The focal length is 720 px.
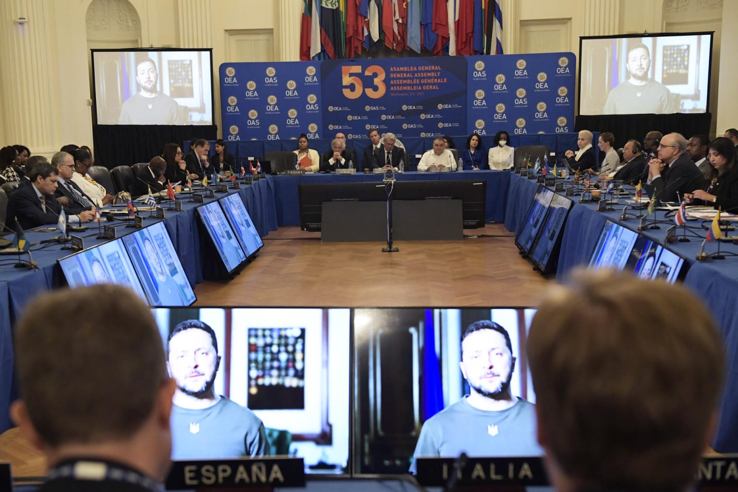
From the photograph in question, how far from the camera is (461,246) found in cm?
757

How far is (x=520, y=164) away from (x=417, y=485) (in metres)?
8.99

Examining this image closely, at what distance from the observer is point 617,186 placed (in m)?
6.60

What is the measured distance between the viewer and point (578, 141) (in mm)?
9023

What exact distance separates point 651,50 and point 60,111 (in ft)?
31.5

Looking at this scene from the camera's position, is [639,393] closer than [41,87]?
Yes

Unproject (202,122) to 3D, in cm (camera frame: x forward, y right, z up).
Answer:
(1241, -287, 213)

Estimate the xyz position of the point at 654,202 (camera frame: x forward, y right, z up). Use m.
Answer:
(4.06, 1.60, 0.24)

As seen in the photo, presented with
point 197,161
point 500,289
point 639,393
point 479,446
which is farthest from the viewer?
point 197,161

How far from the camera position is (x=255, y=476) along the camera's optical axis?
1425mm

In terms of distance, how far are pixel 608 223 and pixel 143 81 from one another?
384 inches

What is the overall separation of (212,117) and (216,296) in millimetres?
7523

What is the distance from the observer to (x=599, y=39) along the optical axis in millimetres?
12078

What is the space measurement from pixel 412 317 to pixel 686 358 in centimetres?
101

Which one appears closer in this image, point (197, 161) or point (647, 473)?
point (647, 473)

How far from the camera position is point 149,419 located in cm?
72

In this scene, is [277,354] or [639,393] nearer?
[639,393]

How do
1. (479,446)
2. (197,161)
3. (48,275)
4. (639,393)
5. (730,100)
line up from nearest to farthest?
(639,393) → (479,446) → (48,275) → (197,161) → (730,100)

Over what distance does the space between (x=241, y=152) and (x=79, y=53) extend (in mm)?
3172

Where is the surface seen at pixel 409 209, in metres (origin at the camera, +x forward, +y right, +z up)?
(8.01, 0.44, 0.41)

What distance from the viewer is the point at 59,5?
11500 millimetres

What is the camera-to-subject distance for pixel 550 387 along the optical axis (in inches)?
23.9

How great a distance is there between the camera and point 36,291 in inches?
123
